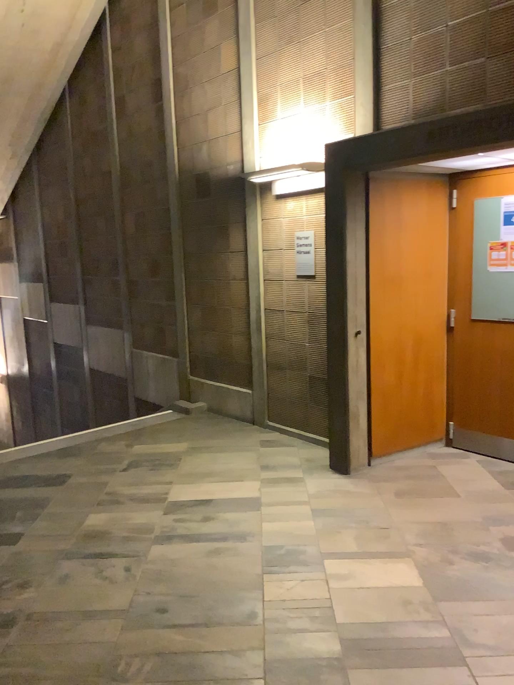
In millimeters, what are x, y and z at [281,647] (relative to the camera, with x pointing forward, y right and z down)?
(2238, 99, 1230)

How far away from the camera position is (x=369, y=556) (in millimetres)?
2881

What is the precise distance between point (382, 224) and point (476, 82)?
106 centimetres

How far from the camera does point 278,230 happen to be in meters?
4.69

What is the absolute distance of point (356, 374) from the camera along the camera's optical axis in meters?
3.98

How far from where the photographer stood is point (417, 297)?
4.24 meters

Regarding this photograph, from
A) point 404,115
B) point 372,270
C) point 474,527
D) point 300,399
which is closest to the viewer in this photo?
point 474,527

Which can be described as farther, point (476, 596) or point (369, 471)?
point (369, 471)

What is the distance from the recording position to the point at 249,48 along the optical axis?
15.4ft

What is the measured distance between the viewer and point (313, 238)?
438 cm

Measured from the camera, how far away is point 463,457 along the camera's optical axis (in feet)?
13.8

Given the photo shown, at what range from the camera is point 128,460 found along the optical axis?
14.4 ft

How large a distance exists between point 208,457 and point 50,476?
1.15 m

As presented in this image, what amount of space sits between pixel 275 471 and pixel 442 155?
2.34 metres

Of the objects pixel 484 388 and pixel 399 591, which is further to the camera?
pixel 484 388

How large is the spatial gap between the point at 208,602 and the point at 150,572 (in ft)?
1.32

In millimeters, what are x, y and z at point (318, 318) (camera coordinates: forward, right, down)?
(4441, 489, -129)

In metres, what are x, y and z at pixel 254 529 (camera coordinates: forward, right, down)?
(3.19, -0.01, 1.09)

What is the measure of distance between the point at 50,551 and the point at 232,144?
11.6 feet

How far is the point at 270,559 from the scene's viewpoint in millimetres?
2873

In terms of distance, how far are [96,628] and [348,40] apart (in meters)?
3.81

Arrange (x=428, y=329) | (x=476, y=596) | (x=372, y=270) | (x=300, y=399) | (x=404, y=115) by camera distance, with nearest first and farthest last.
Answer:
1. (x=476, y=596)
2. (x=404, y=115)
3. (x=372, y=270)
4. (x=428, y=329)
5. (x=300, y=399)

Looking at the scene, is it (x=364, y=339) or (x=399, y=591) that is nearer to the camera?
(x=399, y=591)
